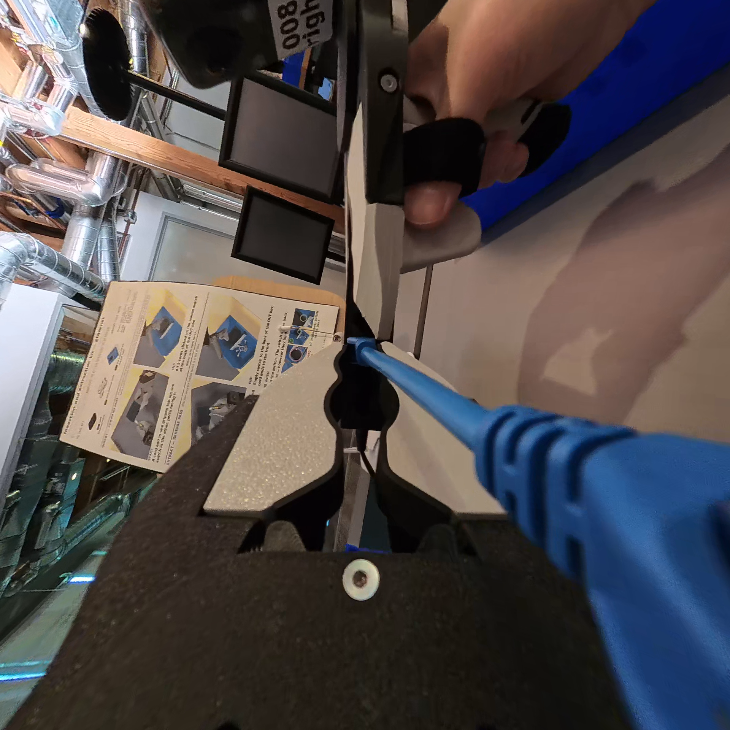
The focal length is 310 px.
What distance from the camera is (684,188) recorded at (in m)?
0.204

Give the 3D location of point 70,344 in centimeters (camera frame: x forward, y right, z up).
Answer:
(326.1, -314.0, 22.1)

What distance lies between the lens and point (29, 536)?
3.037 m

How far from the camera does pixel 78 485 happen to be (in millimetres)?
4014

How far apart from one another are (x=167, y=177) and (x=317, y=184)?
400.3 cm

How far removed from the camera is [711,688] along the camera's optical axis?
2.9cm

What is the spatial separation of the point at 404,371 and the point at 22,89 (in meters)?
3.622

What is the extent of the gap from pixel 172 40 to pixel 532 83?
0.148m

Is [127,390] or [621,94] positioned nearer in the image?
[621,94]

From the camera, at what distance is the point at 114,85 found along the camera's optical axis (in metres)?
1.495

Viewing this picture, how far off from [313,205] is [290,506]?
10.291ft

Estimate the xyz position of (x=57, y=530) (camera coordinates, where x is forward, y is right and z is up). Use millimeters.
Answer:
(3388, -3401, -1828)

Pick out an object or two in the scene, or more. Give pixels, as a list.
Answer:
- plug (361, 345)
- cord (426, 391)

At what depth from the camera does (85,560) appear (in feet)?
14.596

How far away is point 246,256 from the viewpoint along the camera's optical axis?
3.451 feet

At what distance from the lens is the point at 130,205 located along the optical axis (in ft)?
11.353

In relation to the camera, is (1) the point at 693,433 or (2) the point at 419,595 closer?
(2) the point at 419,595

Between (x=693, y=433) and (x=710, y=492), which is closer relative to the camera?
(x=710, y=492)
